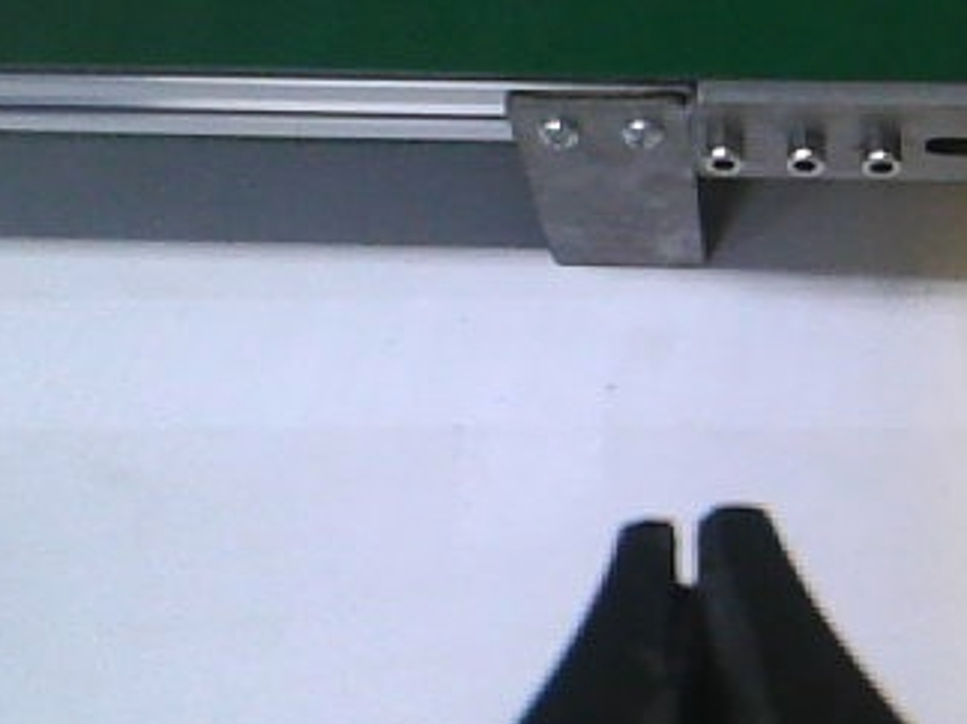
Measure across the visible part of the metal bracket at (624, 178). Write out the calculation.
Physical size ≈ 3.3 cm
Edge pixels: (528, 178), (696, 178)
Apparent size = 696 - 528 = 168 px
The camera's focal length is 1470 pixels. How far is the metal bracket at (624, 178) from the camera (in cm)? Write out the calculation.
Depth = focal length * physical size / apparent size = 1470 * 3.3 / 168 = 28.9 cm
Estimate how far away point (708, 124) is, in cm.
26.8
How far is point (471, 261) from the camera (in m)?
0.330
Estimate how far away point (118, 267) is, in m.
0.333
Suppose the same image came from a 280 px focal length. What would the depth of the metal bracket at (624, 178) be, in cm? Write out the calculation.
Depth = focal length * physical size / apparent size = 280 * 3.3 / 168 = 5.5 cm
